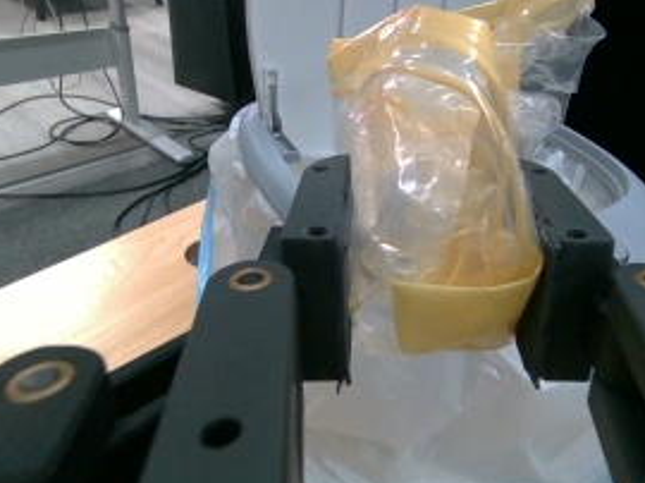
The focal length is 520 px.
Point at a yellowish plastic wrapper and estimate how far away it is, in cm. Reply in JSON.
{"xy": [445, 245], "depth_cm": 9.0}
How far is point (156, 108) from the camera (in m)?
2.155
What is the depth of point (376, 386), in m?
0.197
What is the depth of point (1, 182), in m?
1.585
